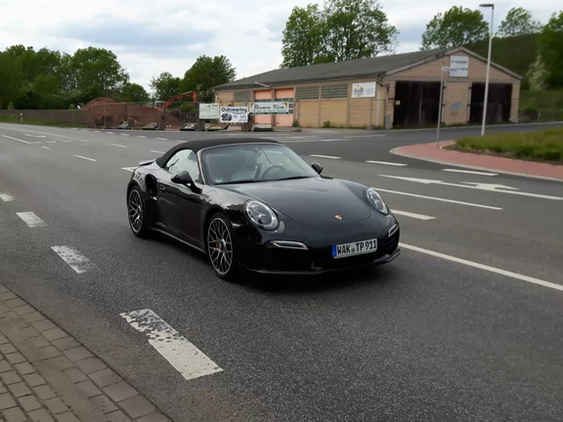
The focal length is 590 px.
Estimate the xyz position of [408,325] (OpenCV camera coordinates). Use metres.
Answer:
(0.96, 0.87, 4.52)

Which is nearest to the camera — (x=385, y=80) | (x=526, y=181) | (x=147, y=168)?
(x=147, y=168)

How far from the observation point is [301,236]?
524 centimetres

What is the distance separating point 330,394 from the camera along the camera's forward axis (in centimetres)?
345

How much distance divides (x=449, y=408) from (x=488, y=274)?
2.87 metres

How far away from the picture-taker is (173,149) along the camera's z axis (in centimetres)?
737

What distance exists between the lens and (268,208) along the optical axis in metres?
5.46

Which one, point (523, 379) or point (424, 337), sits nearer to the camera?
point (523, 379)

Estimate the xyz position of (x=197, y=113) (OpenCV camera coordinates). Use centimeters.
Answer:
(-749, -872, 5331)

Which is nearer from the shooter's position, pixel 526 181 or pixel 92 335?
pixel 92 335

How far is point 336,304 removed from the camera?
5.03 m

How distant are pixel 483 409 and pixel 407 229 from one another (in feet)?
16.8

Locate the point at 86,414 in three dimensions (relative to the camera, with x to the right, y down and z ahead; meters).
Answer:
(-1.05, 1.10, 3.21)

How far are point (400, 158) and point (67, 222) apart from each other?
46.1 feet

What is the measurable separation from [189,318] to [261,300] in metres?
0.73

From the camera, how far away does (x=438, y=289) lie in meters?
5.41

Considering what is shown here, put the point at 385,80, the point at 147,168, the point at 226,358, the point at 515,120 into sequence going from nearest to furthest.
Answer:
the point at 226,358 < the point at 147,168 < the point at 385,80 < the point at 515,120

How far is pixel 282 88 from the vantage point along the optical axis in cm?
5706

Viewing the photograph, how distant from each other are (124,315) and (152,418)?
1.79m

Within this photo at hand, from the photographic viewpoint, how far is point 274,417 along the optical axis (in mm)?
3197

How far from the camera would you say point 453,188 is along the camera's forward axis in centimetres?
1292

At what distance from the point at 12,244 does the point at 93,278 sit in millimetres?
2121

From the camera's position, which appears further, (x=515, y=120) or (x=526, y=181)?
(x=515, y=120)
